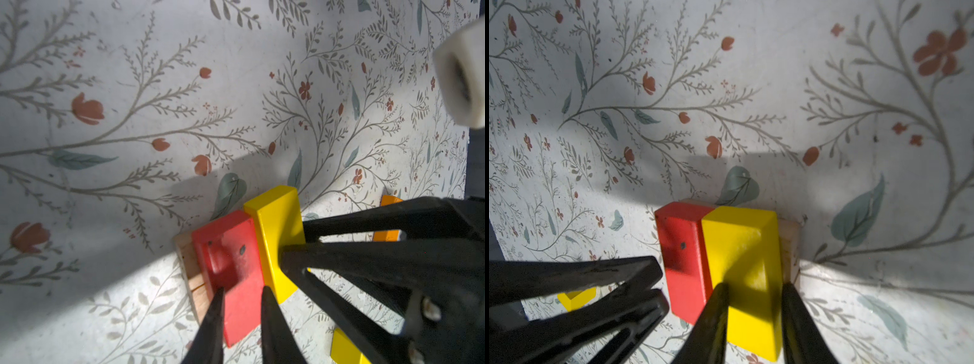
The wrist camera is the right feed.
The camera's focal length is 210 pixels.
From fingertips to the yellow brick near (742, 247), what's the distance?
around 2.5 centimeters
